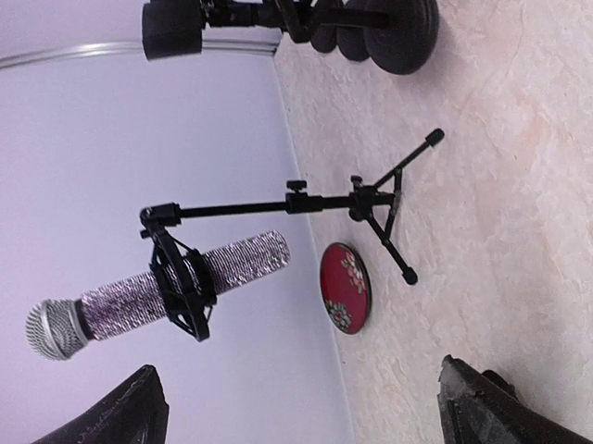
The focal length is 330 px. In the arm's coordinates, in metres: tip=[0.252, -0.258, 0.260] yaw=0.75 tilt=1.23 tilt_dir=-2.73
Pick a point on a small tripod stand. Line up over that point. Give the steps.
Small tripod stand: at (365, 198)
Where the gripper would land: right of the picture
Gap right in the picture ≈ -0.242 m
Gap up in the picture ≈ 0.038 m
Picture right, in the arm's axes = (cos(yaw), sin(yaw)) = (cos(0.75), sin(0.75)) = (0.732, 0.682)
Picture up, in the arm's axes = (-sin(yaw), cos(yaw)) = (-0.682, 0.732)
Move = gap right × picture right + gap up × picture up = -0.242 × (0.732, 0.682) + 0.038 × (-0.682, 0.732) = (-0.203, -0.137) m
Target = tip + move = (0.252, -0.258) + (-0.203, -0.137) = (0.049, -0.395) m
Length of the move = √((-0.203)² + (-0.137)²) = 0.245 m
Lined up before the move (within 0.02 m)? 0.245 ≥ 0.02, so no
